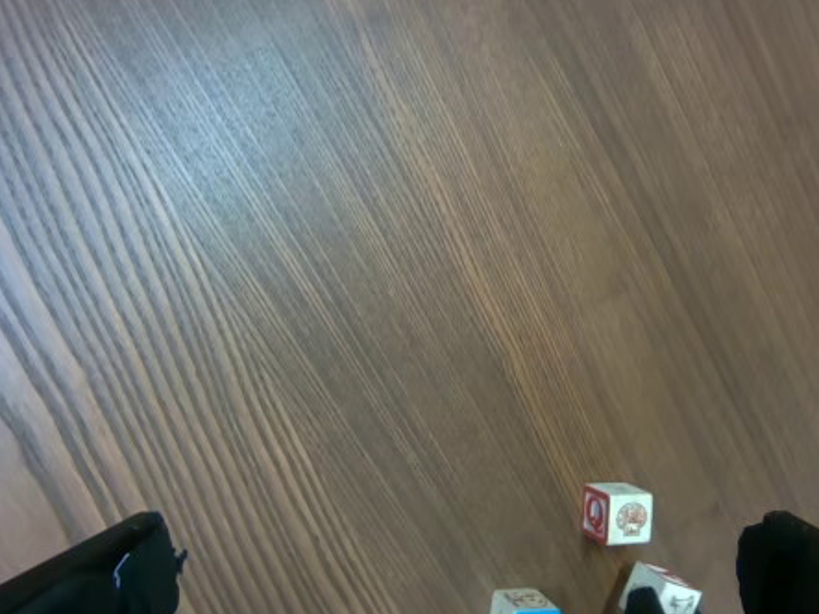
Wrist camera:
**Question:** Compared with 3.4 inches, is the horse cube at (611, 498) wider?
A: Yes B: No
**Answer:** B

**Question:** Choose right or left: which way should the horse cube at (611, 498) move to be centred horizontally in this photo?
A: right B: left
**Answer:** B

